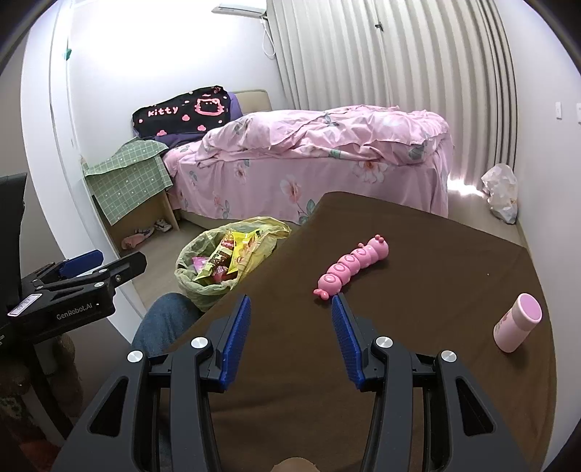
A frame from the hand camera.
<question>How far away from the viewer does the pink caterpillar toy at (354, 265) sit? Reply in plain English.</question>
<answer>About 0.308 metres.</answer>
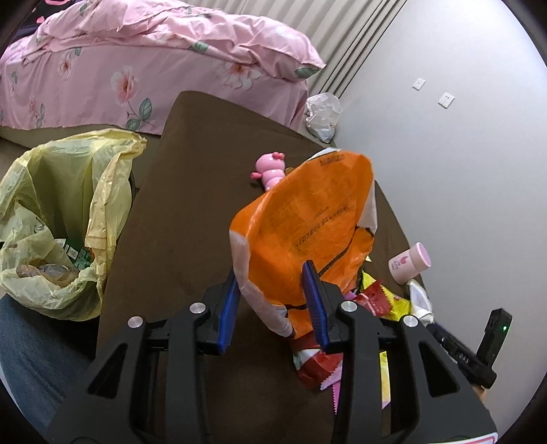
<question>How far away from the viewer does the brown table at (191, 191) sit? Reply in plain English.</question>
<answer>About 0.198 metres.</answer>
